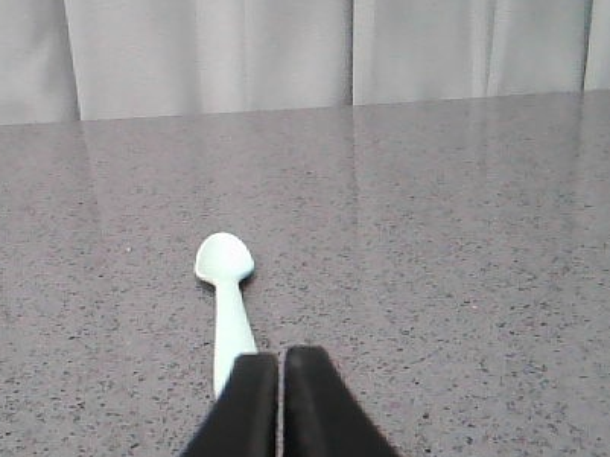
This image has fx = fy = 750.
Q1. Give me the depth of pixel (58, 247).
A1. 0.466m

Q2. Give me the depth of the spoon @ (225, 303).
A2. 0.369m

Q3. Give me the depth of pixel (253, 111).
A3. 0.742m

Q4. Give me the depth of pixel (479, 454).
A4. 0.282m

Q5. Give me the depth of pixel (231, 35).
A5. 0.727m

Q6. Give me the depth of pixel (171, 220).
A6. 0.499m

